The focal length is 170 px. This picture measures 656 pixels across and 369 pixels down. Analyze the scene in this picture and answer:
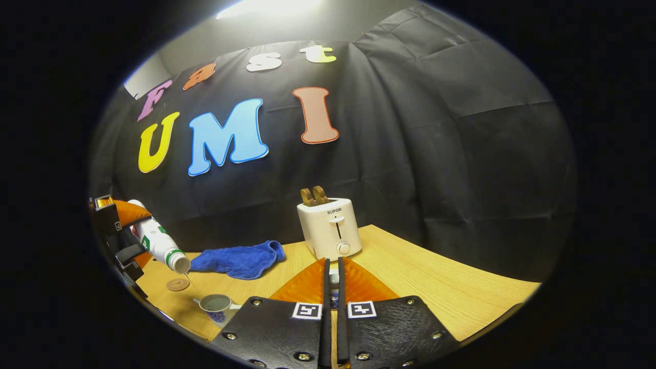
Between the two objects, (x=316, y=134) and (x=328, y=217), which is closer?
(x=328, y=217)

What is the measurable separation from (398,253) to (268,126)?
2.156 ft

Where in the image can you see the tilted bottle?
(159, 244)

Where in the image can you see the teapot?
(215, 305)

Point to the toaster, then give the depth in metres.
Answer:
(328, 228), 0.377 metres

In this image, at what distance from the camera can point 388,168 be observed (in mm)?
611

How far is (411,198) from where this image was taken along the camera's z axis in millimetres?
541

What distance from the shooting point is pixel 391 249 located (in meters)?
0.383

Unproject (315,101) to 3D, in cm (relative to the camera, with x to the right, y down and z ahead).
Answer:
(-5.7, -43.7, 64.4)

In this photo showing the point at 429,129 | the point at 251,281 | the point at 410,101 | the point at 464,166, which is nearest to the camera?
the point at 251,281

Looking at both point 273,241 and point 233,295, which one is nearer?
point 233,295

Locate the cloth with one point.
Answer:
[238, 259]

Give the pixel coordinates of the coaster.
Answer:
(177, 283)

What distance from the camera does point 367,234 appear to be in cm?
53.7

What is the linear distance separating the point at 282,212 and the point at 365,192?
349 millimetres

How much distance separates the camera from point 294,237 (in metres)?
0.613

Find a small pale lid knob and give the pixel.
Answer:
(333, 279)

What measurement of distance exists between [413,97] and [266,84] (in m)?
0.639

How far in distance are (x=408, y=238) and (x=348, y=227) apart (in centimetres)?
32.8

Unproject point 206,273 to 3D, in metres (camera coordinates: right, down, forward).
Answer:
(-0.374, 0.299, 0.334)

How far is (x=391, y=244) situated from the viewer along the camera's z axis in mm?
410

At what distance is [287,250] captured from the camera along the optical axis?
52.7cm

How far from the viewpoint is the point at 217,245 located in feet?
1.745
